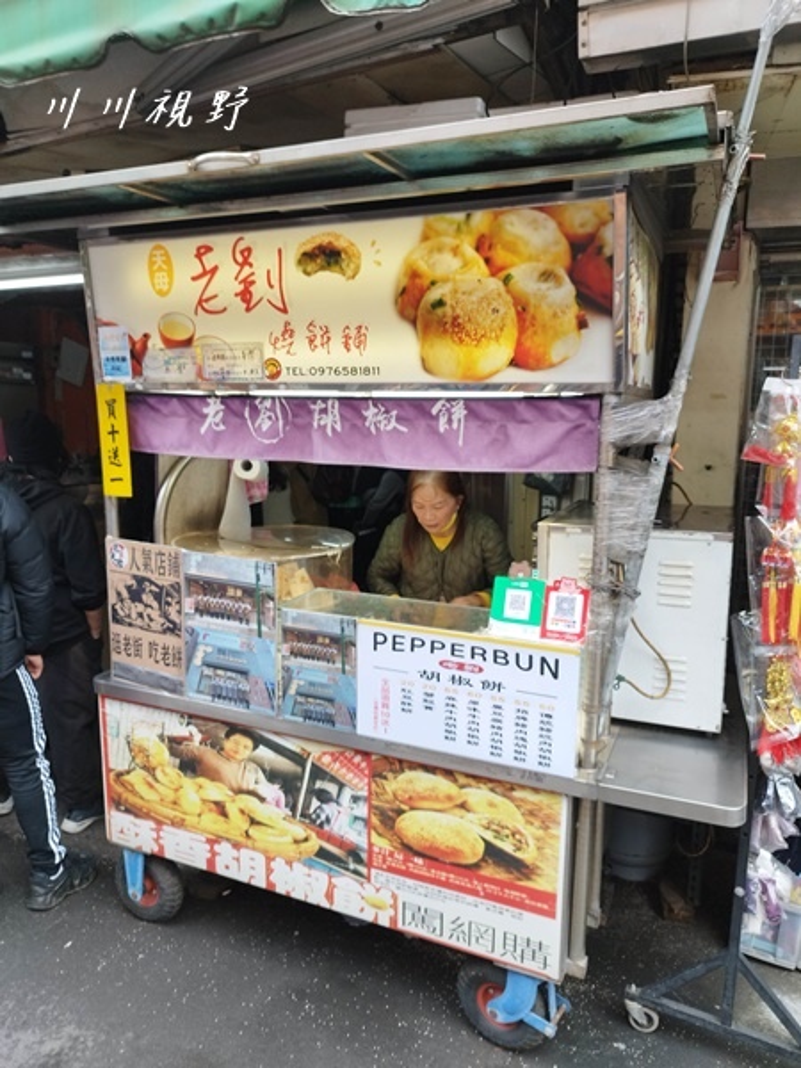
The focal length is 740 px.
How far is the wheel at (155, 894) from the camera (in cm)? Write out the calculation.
Edge pixels: (116, 889), (185, 889)
Real size ≈ 21.8 cm
Size in the image = 185 - 116 = 69 px
Distance = focal length · real size / size in the image = 740 · 21.8 / 69 = 233.8 cm
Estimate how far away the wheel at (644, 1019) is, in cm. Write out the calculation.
Edge pixels: (625, 1007), (660, 1023)
Real size ≈ 10.1 cm
Size in the image = √((660 - 625)² + (1023 - 1007)²) = 38 px
Distance = focal length · real size / size in the image = 740 · 10.1 / 38 = 196.7 cm
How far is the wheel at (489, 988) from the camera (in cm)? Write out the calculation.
Edge pixels: (466, 961), (521, 1053)
Real size ≈ 27.6 cm
Size in the image = √((521 - 466)² + (1053 - 961)²) = 107 px
Distance = focal length · real size / size in the image = 740 · 27.6 / 107 = 190.9 cm
